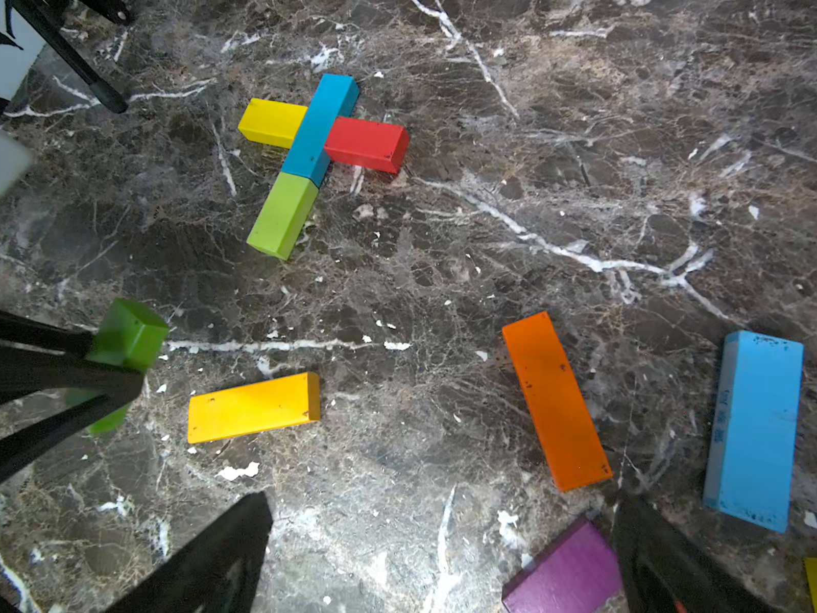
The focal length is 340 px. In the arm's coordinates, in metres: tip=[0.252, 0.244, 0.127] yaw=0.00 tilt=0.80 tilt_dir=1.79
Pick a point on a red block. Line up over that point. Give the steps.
Red block: at (361, 143)
Spot straight below the gripper: (480, 470)
Offset right in the image ≈ -0.082 m
Offset up in the image ≈ 0.215 m
Image right, in the arm's axes = (cos(yaw), sin(yaw)) = (cos(0.00), sin(0.00)) = (1.000, 0.000)
Image up, in the arm's axes = (-sin(yaw), cos(yaw)) = (0.000, 1.000)
Move = offset right × image right + offset up × image up = -0.082 × (1.000, 0.000) + 0.215 × (0.000, 1.000) = (-0.082, 0.215) m
Target = tip + move = (0.252, 0.244) + (-0.082, 0.215) = (0.170, 0.459) m
Distance to move = √((-0.082)² + 0.215²) = 0.230 m
Already lined up (within 0.02 m)? 0.230 ≥ 0.02, so no
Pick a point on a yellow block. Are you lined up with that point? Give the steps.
Yellow block: at (280, 403)
Spot straight below the gripper: (480, 470)
Offset right in the image ≈ -0.127 m
Offset up in the image ≈ 0.036 m
Image right, in the arm's axes = (cos(yaw), sin(yaw)) = (cos(0.00), sin(0.00)) = (1.000, 0.000)
Image up, in the arm's axes = (-sin(yaw), cos(yaw)) = (0.000, 1.000)
Move = offset right × image right + offset up × image up = -0.127 × (1.000, 0.000) + 0.036 × (0.000, 1.000) = (-0.127, 0.036) m
Target = tip + move = (0.252, 0.244) + (-0.127, 0.036) = (0.125, 0.280) m
Distance to move = √((-0.127)² + 0.036²) = 0.132 m
Lined up (within 0.02 m)? 0.132 ≥ 0.02, so no
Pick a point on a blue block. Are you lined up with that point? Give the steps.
Blue block: at (753, 439)
Spot straight below the gripper: (480, 470)
Offset right in the image ≈ 0.136 m
Offset up in the image ≈ 0.019 m
Image right, in the arm's axes = (cos(yaw), sin(yaw)) = (cos(0.00), sin(0.00)) = (1.000, 0.000)
Image up, in the arm's axes = (-sin(yaw), cos(yaw)) = (0.000, 1.000)
Move = offset right × image right + offset up × image up = 0.136 × (1.000, 0.000) + 0.019 × (0.000, 1.000) = (0.136, 0.019) m
Target = tip + move = (0.252, 0.244) + (0.136, 0.019) = (0.388, 0.263) m
Distance to move = √(0.136² + 0.019²) = 0.137 m
Lined up (within 0.02 m)? 0.137 ≥ 0.02, so no
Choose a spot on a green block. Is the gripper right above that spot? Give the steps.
Green block: at (290, 201)
Spot straight below the gripper: (480, 470)
Offset right in the image ≈ -0.138 m
Offset up in the image ≈ 0.176 m
Image right, in the arm's axes = (cos(yaw), sin(yaw)) = (cos(0.00), sin(0.00)) = (1.000, 0.000)
Image up, in the arm's axes = (-sin(yaw), cos(yaw)) = (0.000, 1.000)
Move = offset right × image right + offset up × image up = -0.138 × (1.000, 0.000) + 0.176 × (0.000, 1.000) = (-0.138, 0.176) m
Target = tip + move = (0.252, 0.244) + (-0.138, 0.176) = (0.114, 0.420) m
Distance to move = √((-0.138)² + 0.176²) = 0.224 m
Lined up (within 0.02 m)? 0.224 ≥ 0.02, so no
